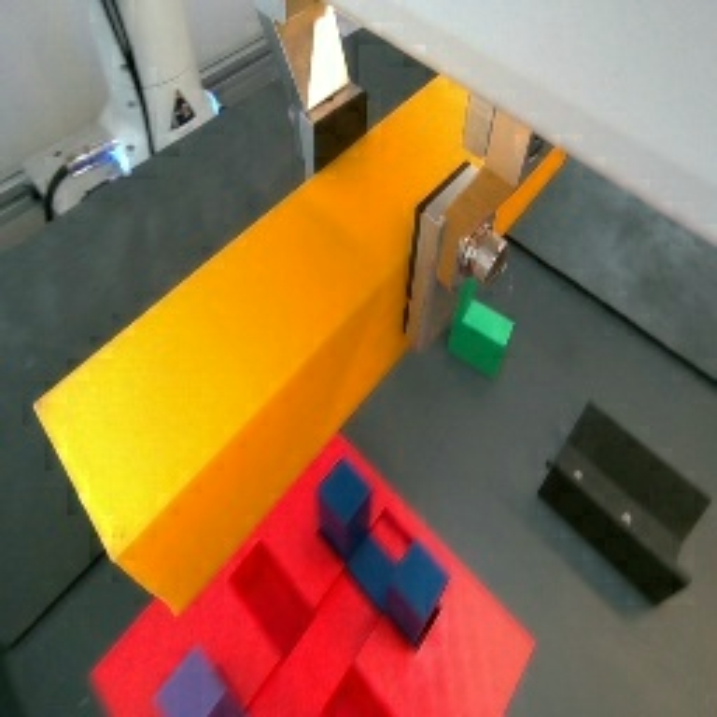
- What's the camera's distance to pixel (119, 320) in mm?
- about 406 mm
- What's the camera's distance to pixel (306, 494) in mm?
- about 376 mm
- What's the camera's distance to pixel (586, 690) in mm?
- about 356 mm
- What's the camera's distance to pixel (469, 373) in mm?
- about 505 mm
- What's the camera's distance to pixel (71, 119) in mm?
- about 741 mm
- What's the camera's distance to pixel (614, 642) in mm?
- about 373 mm
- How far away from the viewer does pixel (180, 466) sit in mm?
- about 97 mm
